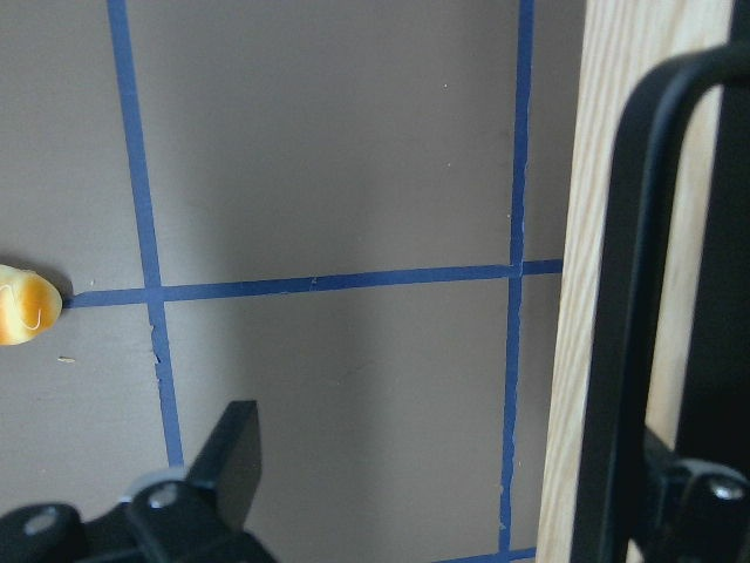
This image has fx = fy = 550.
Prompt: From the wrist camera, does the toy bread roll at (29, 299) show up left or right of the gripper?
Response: Left.

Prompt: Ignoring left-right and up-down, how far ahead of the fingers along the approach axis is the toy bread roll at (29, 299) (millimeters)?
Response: 148 millimeters along the approach axis.

